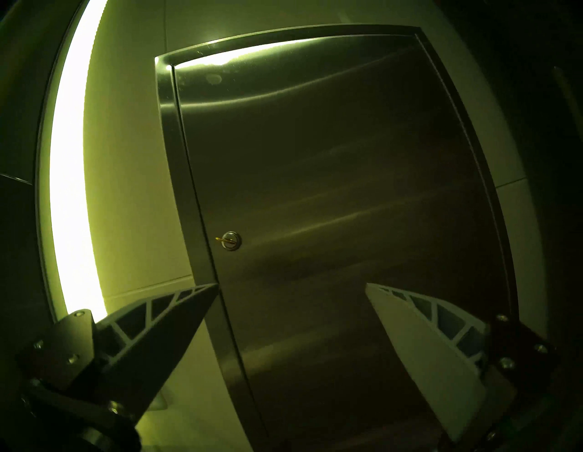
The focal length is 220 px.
**Question:** In this picture, how far from the camera is the round silver lock at pixel [232, 241], in centimetres? No need to be exact. Digits only.
**Answer:** 25

**Question:** Between the round silver lock at pixel [232, 241] and the point at [126, 326], how far is it, in centimetres? No need to be exact. Digits only.
**Answer:** 18

**Question:** How far apart are the point at [395, 393] and the point at [327, 270] in real space, point to point, in centimetres? No need to be exact. Digits only.
**Answer:** 18

